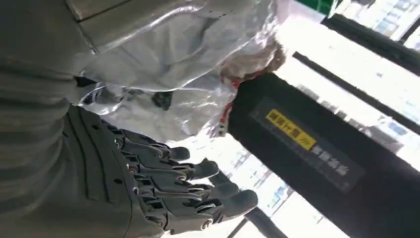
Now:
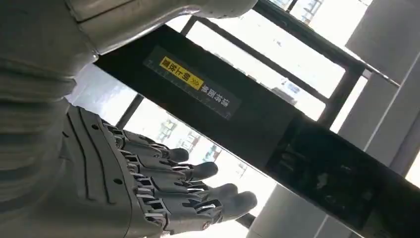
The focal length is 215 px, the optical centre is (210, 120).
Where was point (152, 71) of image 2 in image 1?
[258, 124]
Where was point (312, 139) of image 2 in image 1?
out of view
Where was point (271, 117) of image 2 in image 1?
[411, 201]
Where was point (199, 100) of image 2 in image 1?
[308, 163]
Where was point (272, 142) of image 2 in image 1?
[414, 237]
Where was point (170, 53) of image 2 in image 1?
[278, 106]
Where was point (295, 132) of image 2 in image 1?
out of view
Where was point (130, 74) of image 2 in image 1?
[235, 124]
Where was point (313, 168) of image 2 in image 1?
out of view
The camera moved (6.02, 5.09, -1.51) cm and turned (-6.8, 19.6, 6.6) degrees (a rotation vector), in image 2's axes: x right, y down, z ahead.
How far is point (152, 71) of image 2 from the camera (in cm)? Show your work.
Match in image 1: (258, 124)
Lens distortion: small
With the camera's turn undone = (258, 124) rotated by (6.8, -19.6, -6.6) degrees = (182, 97)
Parallax in x = 182 - 152 = 30 px
Pixels from centre = 182 - 210 = -28 px
Depth = (focal length × move right - pixels from centre × move ahead) / parallax = (215 × 6.02 - (-28) × (-1.51)) / 30 = (1294.3 - 42.28) / 30 = 1252.02 / 30 = 41.7 cm
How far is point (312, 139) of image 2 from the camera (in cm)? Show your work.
Match in image 1: out of view, so can't triangulate
Depth ≈ 39.8 cm
